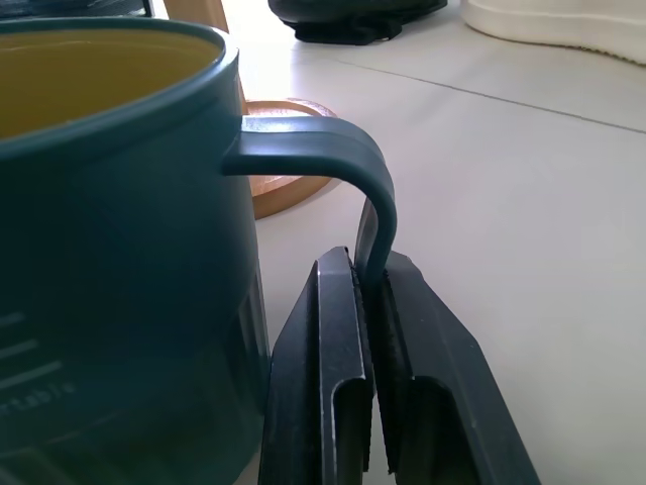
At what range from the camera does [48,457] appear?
0.224 feet

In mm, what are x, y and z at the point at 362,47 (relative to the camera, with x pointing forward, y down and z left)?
(407, -200, -46)

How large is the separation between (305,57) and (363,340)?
1.331ft

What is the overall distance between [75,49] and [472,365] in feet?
0.338

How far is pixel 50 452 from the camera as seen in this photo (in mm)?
68

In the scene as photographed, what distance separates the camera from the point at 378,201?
0.065 metres

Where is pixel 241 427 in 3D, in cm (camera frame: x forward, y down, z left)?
(9.4, 4.4, 1.8)

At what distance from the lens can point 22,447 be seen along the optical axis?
0.066 metres

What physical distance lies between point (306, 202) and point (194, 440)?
13.7cm

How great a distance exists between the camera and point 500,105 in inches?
10.73

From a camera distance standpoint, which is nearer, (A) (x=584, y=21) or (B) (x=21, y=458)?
(B) (x=21, y=458)

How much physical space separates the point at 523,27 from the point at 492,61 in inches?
1.26

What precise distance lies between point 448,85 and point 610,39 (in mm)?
106

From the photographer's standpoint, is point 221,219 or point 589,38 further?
point 589,38

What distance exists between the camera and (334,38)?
1.346ft

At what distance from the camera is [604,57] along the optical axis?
11.74 inches

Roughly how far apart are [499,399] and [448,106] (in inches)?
10.19

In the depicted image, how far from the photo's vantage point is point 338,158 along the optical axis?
0.063m

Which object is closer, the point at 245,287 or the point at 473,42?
the point at 245,287

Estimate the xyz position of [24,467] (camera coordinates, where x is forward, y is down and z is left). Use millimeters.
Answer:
(69, 40, 52)

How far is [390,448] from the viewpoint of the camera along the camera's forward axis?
6.5cm
